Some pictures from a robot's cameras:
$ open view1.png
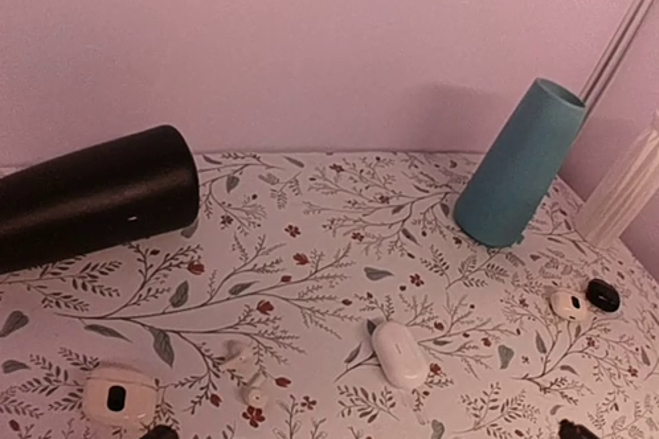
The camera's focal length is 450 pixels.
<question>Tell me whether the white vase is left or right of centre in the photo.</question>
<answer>right</answer>
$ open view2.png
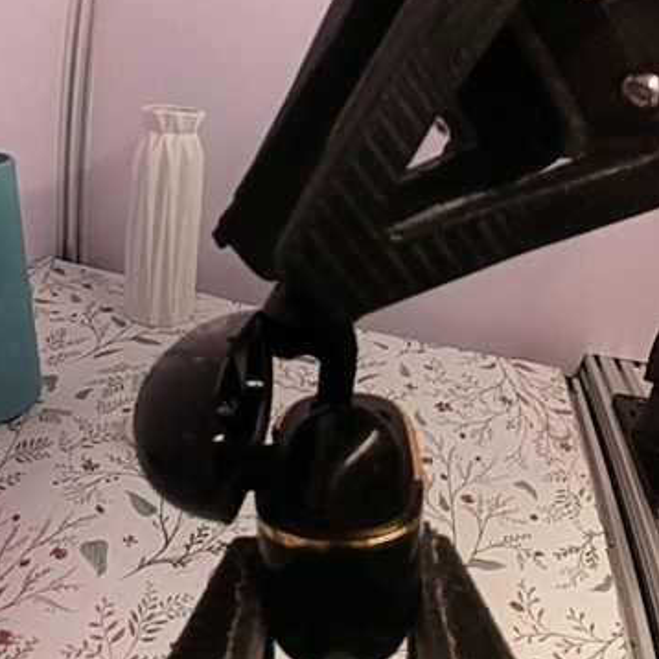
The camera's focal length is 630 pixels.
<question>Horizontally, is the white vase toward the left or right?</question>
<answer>left</answer>
